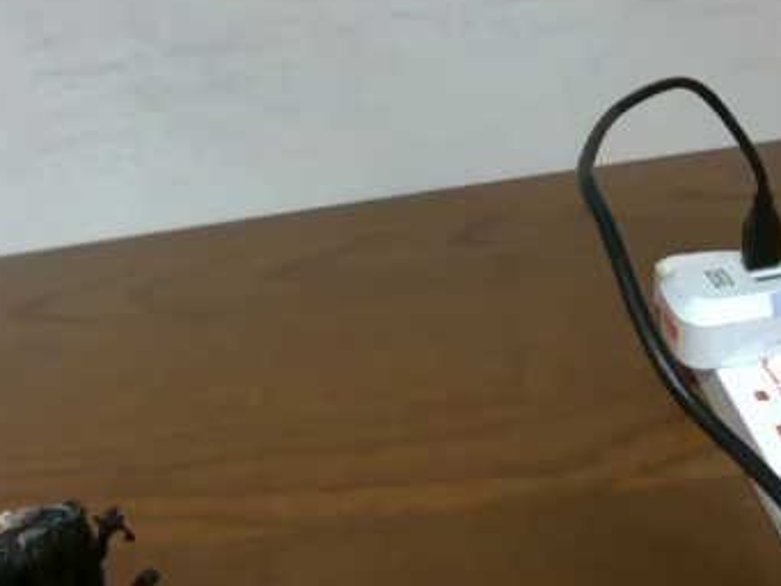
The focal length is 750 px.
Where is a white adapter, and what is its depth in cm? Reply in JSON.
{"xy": [736, 314], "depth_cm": 32.5}
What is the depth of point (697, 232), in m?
0.480
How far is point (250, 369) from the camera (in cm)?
43.1
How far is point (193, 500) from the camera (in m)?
0.344
